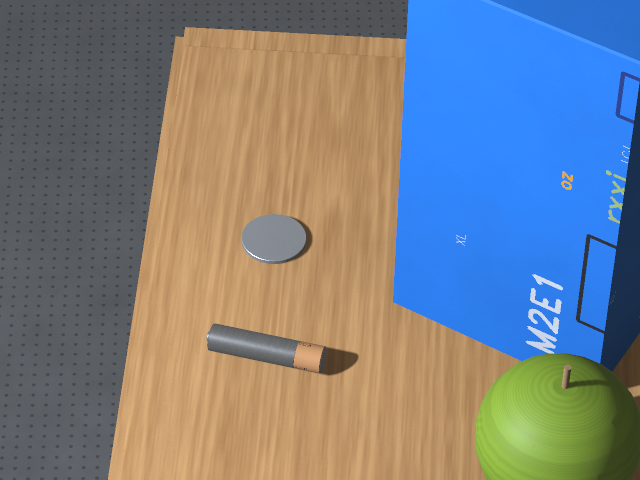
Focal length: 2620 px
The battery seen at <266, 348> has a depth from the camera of 0.981 meters.
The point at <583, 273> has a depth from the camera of 0.938 meters.
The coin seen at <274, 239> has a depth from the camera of 1.030 meters.
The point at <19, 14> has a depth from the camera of 2.953 meters.
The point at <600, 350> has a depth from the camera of 0.960 meters.
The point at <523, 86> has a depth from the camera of 0.894 meters.
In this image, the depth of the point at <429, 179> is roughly 0.951 meters.
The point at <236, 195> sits 1.049 meters from the camera.
